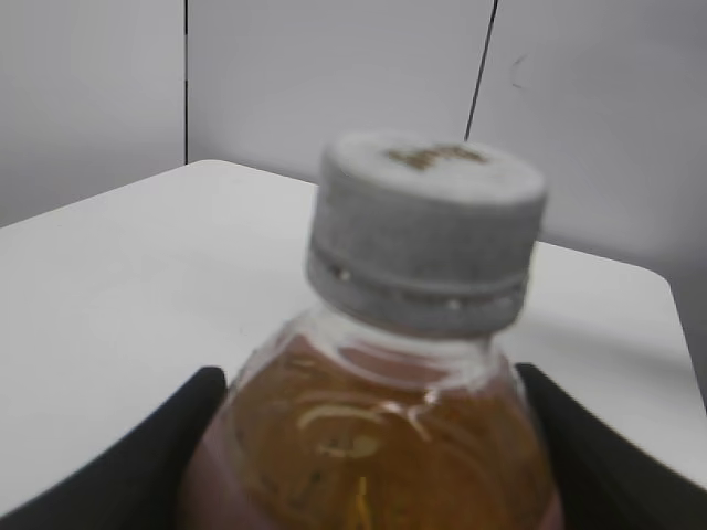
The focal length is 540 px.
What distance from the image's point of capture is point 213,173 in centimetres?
67.3

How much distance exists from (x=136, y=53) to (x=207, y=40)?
0.292 feet

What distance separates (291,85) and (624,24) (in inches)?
14.25

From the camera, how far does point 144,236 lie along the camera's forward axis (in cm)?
49.6

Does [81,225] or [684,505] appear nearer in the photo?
[684,505]

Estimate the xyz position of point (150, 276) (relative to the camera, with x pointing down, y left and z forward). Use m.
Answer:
(0.024, 0.161, 0.433)

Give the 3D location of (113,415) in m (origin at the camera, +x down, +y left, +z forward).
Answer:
(0.091, 0.129, 0.294)

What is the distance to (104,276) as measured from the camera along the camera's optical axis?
1.391 ft

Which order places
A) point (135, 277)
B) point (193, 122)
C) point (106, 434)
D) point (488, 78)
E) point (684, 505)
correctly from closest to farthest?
point (684, 505), point (106, 434), point (135, 277), point (488, 78), point (193, 122)

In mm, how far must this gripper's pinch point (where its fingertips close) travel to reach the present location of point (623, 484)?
56

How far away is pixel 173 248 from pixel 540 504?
432 millimetres

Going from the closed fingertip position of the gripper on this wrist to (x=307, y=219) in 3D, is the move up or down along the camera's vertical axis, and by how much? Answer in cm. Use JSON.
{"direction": "up", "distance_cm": 6.5}

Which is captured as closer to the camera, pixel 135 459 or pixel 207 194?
pixel 135 459

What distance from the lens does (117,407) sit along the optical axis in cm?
30.1

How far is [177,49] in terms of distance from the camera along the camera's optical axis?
0.70 meters

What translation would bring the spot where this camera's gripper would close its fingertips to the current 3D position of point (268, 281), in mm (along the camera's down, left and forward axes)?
(-7, 73, 331)

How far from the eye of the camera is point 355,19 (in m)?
0.60

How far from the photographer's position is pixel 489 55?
56.4 centimetres

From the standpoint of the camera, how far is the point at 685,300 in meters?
0.57

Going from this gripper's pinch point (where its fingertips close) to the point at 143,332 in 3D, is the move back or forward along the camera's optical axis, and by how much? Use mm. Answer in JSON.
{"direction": "forward", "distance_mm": 245}

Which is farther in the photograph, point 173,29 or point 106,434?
point 173,29

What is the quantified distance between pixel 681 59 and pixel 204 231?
46.9cm

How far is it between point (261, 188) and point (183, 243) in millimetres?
178

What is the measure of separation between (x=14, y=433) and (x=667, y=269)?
1.899ft

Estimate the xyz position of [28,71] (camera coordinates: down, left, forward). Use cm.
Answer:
(-17.6, 32.5, 54.8)

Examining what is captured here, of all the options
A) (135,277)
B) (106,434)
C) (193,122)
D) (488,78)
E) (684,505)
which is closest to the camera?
(684,505)

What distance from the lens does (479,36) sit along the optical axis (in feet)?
1.83
